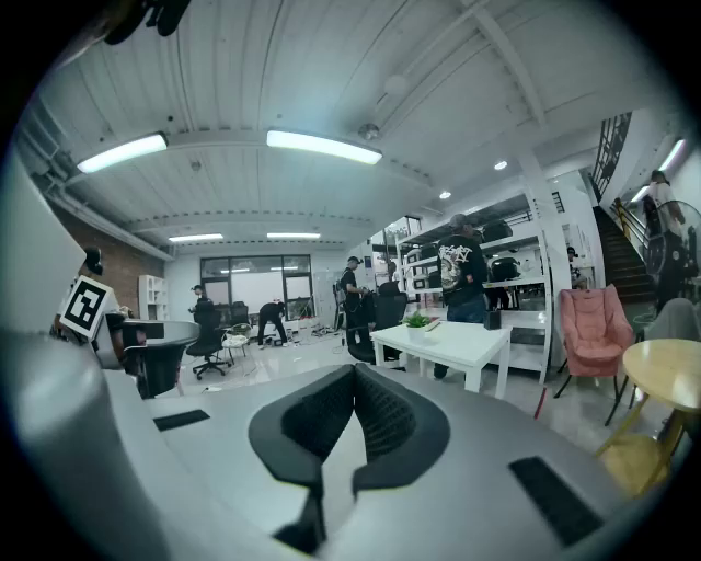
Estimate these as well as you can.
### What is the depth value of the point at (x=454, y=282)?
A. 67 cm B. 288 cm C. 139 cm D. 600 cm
C

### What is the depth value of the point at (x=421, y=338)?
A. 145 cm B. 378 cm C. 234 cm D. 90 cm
D

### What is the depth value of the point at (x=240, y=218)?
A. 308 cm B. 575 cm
A

